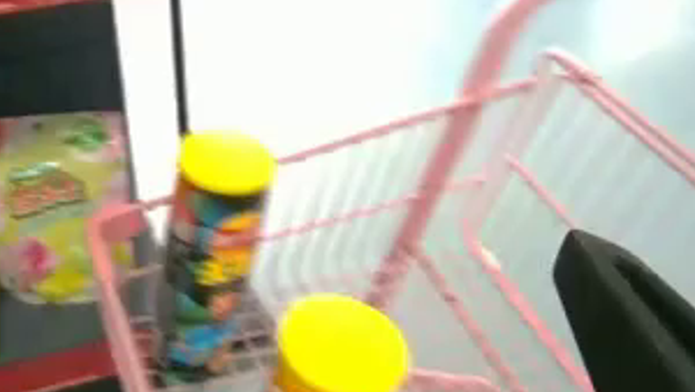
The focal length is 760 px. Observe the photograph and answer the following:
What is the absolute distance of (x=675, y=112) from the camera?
2168mm

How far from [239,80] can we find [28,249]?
1517mm

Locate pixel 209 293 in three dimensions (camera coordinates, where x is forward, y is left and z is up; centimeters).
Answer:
(54.0, 10.1, -7.1)

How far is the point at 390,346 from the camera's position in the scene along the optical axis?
39.4 centimetres

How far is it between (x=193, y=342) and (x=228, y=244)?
10.0 centimetres

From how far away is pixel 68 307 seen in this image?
2.509ft

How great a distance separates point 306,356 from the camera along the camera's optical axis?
37.3cm

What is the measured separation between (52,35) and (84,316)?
0.322 m

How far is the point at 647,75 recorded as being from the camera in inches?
90.10

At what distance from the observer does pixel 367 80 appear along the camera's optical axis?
225.7 centimetres

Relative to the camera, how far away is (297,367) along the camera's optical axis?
366mm

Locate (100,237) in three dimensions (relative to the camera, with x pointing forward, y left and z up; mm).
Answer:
(557, 188, -32)

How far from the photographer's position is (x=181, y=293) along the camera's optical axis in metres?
0.541

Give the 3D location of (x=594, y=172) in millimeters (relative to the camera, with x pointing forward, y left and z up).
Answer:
(1923, -551, 43)

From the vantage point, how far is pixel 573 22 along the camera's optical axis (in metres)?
2.464
